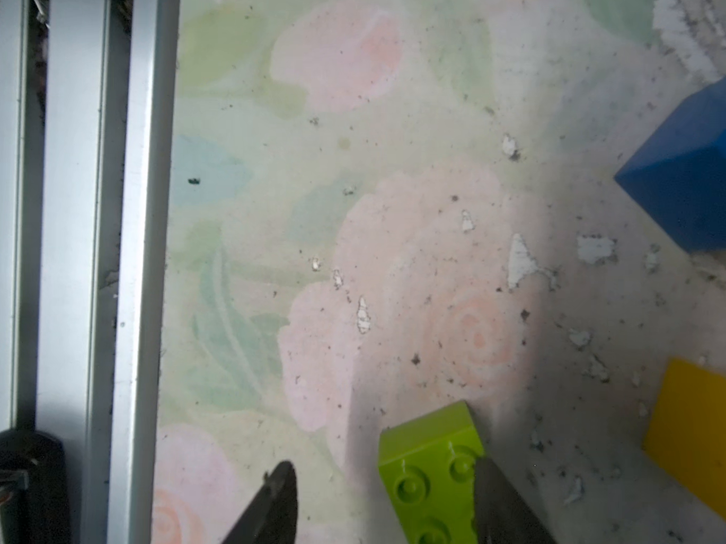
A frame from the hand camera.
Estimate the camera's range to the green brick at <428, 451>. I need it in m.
0.103
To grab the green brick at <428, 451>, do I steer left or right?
right
